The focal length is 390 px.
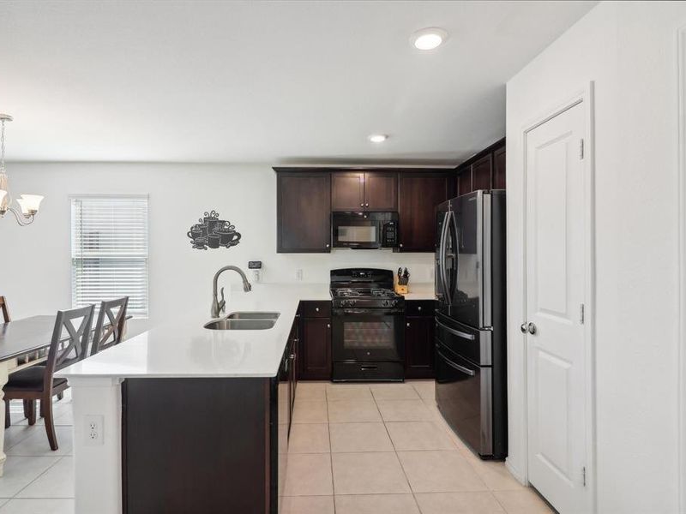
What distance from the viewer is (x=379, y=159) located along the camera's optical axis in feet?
14.4

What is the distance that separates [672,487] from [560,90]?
171cm

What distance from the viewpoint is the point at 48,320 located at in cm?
345

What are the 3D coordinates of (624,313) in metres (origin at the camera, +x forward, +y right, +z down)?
(1.53, 1.11, 0.22)

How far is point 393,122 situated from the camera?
10.4ft

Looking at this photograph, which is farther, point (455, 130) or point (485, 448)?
point (455, 130)

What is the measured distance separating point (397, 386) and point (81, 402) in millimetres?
3016

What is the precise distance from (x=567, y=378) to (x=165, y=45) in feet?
8.51

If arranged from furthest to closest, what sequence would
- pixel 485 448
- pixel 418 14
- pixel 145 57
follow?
pixel 485 448
pixel 145 57
pixel 418 14

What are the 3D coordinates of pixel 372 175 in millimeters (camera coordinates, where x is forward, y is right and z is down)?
(4380, 333, -927)

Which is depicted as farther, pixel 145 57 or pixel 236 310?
pixel 236 310

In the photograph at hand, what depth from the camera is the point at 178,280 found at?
4.56m

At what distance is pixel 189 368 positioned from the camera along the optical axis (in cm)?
164

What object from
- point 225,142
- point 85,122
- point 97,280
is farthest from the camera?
point 97,280

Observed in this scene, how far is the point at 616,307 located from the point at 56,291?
5303 millimetres

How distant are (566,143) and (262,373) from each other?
1760mm

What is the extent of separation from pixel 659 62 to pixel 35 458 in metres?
3.94

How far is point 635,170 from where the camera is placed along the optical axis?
147 cm

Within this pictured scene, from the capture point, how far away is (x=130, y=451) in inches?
64.1

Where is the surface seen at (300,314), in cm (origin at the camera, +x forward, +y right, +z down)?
(403, -45, 61)

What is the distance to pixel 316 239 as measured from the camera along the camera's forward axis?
4372 millimetres

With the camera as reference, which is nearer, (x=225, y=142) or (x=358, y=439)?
(x=358, y=439)

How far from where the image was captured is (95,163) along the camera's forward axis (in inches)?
176
